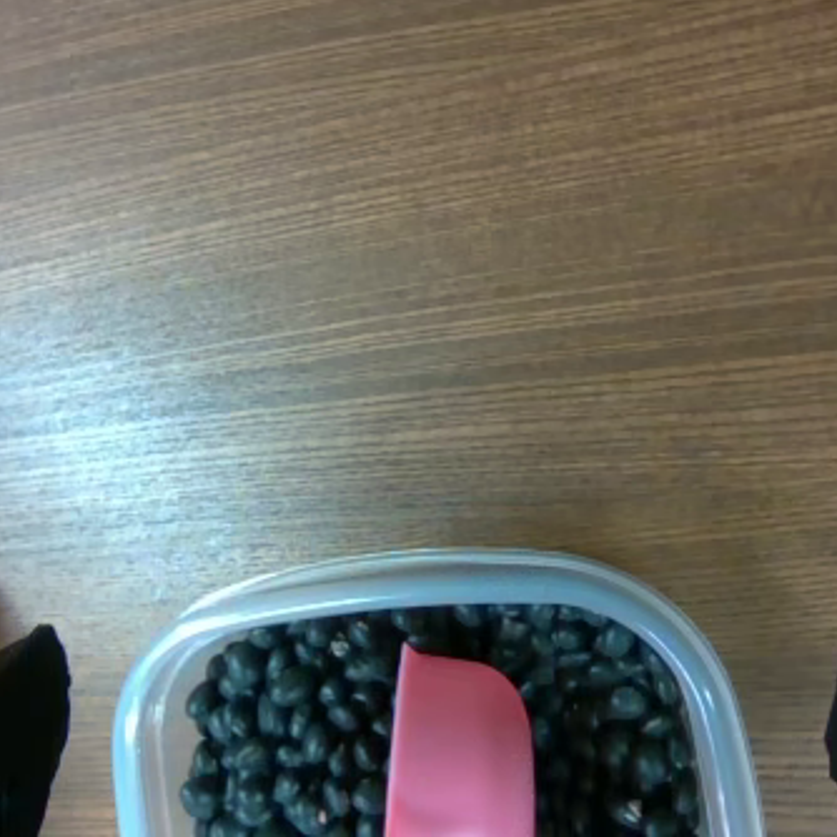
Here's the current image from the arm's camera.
What's the remaining forward stroke to the bowl seen at (429, 575) (millimeters)? No need to be exact. Answer in JSON. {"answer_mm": 86}
Fingertips to the pink scoop: how far (millimeters)? No need to be exact. Answer in JSON. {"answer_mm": 100}
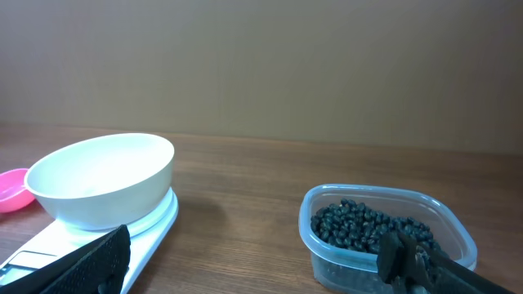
What's the remaining forward stroke to the white scale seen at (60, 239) (millimeters)? No need to be exact. Answer in JSON. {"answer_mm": 168}
Fingertips to the bowl seen at (99, 183): how far (millimeters)? No need to be exact. Answer in JSON. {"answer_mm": 377}
